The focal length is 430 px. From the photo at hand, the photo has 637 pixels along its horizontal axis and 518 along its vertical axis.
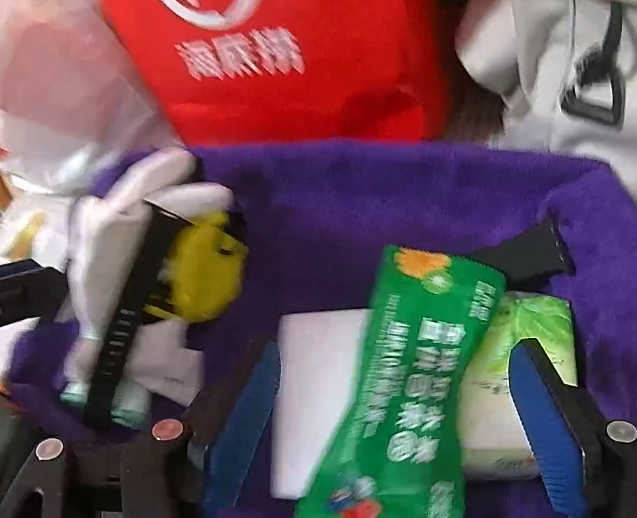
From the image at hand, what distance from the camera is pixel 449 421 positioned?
14.3cm

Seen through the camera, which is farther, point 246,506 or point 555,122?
point 555,122

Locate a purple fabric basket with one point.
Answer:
(387,192)

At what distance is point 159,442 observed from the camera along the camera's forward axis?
7.3 centimetres

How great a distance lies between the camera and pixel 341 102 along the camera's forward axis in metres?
0.246

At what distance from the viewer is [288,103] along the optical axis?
0.861ft

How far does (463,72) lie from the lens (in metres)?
0.279

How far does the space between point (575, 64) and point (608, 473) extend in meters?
0.191

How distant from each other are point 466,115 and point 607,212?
149 millimetres

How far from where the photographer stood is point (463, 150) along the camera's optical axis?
21.9 cm

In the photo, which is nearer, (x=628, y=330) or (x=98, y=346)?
(x=628, y=330)

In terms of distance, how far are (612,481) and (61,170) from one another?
1.386 ft

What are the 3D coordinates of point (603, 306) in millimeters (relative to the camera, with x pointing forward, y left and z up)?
(150, -117, -22)

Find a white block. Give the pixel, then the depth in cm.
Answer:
[317, 374], 17.2 cm

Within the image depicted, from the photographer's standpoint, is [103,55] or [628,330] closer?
[628,330]

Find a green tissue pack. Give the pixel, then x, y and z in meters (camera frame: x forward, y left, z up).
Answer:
[494,400], at (0.148, -0.065, -0.055)

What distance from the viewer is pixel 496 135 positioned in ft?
0.880

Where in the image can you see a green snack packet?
[408, 388]

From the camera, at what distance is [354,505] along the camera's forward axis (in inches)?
5.33

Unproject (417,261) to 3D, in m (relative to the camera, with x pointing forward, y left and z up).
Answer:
(0.187, -0.043, -0.001)

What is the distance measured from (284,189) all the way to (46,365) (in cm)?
20.5
